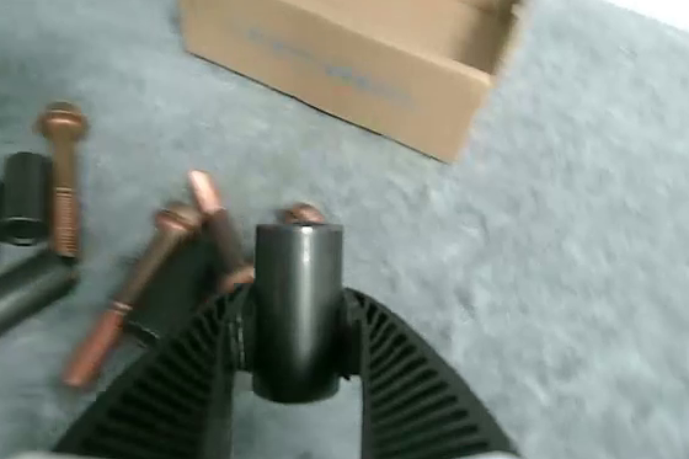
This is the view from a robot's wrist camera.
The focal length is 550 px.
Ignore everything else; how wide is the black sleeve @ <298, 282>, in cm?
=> 1.8 cm.
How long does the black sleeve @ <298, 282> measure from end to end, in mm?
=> 38 mm.
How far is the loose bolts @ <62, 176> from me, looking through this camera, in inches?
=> 8.7 in.
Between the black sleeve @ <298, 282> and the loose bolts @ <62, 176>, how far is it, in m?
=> 0.147 m.
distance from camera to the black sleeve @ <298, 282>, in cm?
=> 11.7 cm.
